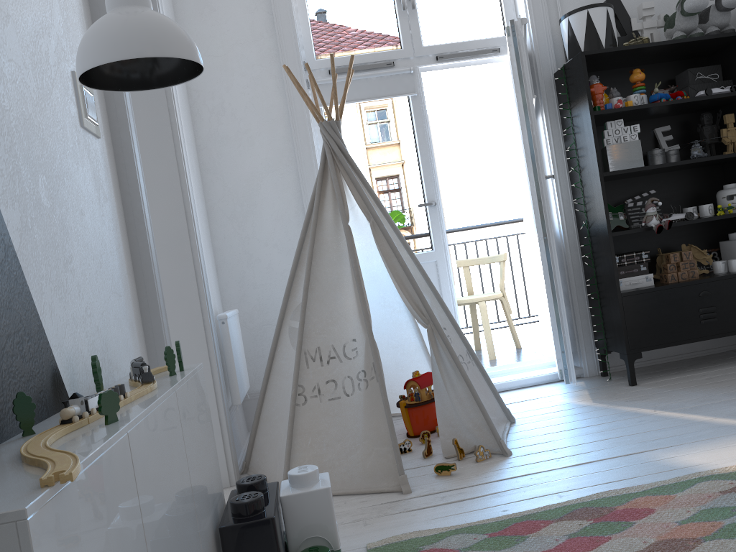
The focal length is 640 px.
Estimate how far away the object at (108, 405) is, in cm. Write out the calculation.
Edge pixels: (107, 389), (107, 425)
Actual size ≈ 5.0 cm
Apparent size = 425 − 389 = 36 px
Depth = focal length × actual size / apparent size = 640 × 5.0 / 36 = 88.9 cm
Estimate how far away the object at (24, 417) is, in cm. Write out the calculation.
Edge pixels: (24, 392), (23, 436)
Actual size ≈ 6.3 cm
Apparent size = √((24 − 23)² + (436 − 392)²) = 44 px
Depth = focal length × actual size / apparent size = 640 × 6.3 / 44 = 91.6 cm
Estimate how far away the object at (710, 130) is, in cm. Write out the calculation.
Edge pixels: (710, 112), (707, 155)
Actual size ≈ 23.0 cm
Apparent size = √((710 − 707)² + (155 − 112)²) = 43 px
Depth = focal length × actual size / apparent size = 640 × 23.0 / 43 = 342.3 cm
